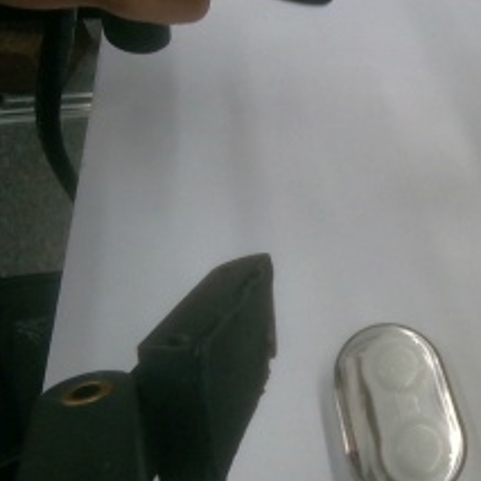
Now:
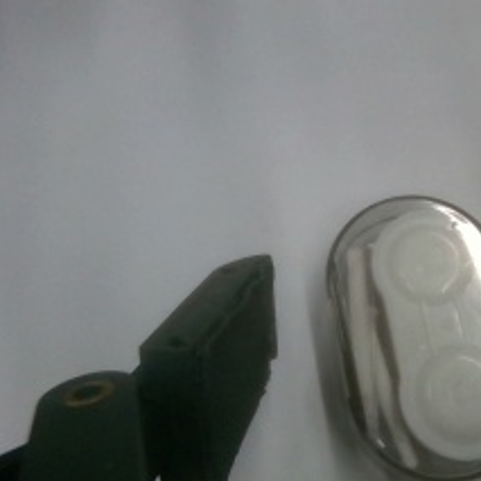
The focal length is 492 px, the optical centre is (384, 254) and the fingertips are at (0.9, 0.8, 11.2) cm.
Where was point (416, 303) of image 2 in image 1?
[390, 392]
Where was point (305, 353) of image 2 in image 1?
[317, 429]
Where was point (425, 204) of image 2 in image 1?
[396, 328]
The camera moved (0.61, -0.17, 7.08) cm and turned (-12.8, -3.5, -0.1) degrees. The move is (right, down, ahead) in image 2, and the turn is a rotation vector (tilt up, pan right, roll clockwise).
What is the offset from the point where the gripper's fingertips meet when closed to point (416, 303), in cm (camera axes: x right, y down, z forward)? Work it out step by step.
In image 1: (390, 392)
Lens distortion: small
Corrected for the turn = (390, 392) rotated by (12.8, 3.5, 0.1) degrees = (419, 279)
Parallax in y = 279 - 303 = -24 px
Pixels from centre = 279 - 254 = 25 px
Depth = (focal length * move down - pixels from centre * move ahead) / parallax = (492 * (-0.17) - 25 * 7.08) / (-24) = (-83.64 - 177) / (-24) = -260.64 / (-24) = 10.9 cm
Right of the camera = (x - centre x) * depth / focal length = (416 - 384) * 10.9 / 492 = 0.7 cm
Down from the camera = (y - centre y) * depth / focal length = (303 - 254) * 10.9 / 492 = 1.1 cm
Offset = (right, down, depth) - fingertips = (0.7, 1.1, 10.9) - (0.9, 0.8, 11.2) = (-0.2, 0.3, -0.3) cm
Is that point where the fingertips would close? yes
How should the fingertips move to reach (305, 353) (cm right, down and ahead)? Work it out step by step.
In image 1: (317, 429)
Lens distortion: small
Corrected for the turn = (317, 429) rotated by (12.8, 3.5, 0.1) degrees = (350, 312)
Parallax in x = 350 - 305 = 45 px
Pixels from centre = 350 - 384 = -34 px
Depth = (focal length * move right - pixels from centre * move ahead) / parallax = (492 * 0.61 - (-34) * 7.08) / 45 = (300.12 - (-240.72)) / 45 = 540.84 / 45 = 12.0 cm
Right of the camera = (x - centre x) * depth / focal length = (305 - 384) * 12.0 / 492 = -1.9 cm
Down from the camera = (y - centre y) * depth / focal length = (353 - 254) * 12.0 / 492 = 2.4 cm
Offset = (right, down, depth) - fingertips = (-1.9, 2.4, 12.0) - (0.9, 0.8, 11.2) = (-2.8, 1.6, 0.8) cm
Is that point where the fingertips would close? maybe
